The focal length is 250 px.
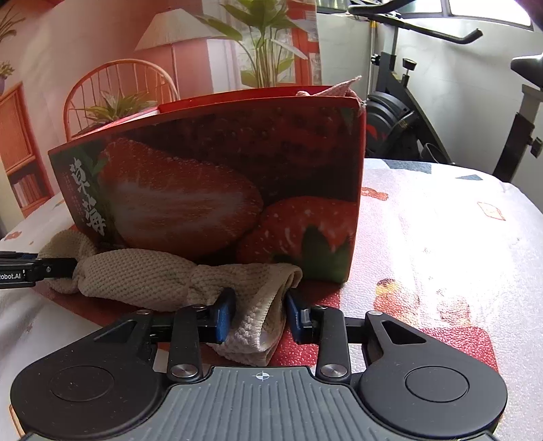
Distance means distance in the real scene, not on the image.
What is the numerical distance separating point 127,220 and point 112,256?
0.039 meters

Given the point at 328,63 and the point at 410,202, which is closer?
the point at 410,202

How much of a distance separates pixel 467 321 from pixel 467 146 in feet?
3.325

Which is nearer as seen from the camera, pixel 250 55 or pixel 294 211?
pixel 294 211

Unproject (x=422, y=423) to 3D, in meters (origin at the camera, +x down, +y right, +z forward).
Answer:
(0.039, 0.034, 0.034)

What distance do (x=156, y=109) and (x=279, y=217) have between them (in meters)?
0.339

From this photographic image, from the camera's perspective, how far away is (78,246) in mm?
217

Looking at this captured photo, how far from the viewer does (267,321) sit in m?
0.127

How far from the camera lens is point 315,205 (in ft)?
0.492

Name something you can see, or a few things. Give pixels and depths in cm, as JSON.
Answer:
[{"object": "exercise bike", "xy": [389, 117], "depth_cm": 80.3}, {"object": "towel", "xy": [143, 278], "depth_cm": 15.7}, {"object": "box", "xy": [221, 190], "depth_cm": 16.2}, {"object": "pink cloth", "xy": [340, 90], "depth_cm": 20.0}]

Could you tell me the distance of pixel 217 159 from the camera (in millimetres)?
149

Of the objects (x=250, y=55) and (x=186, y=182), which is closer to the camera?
(x=186, y=182)

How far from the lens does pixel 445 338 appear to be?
4.93 inches

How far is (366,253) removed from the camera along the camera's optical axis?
8.08 inches

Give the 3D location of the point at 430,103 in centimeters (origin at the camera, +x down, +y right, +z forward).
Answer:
(-60.6, 77.0, 83.3)

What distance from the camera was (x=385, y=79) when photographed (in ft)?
2.455

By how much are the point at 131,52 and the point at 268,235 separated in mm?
789

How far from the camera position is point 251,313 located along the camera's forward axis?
12.1cm
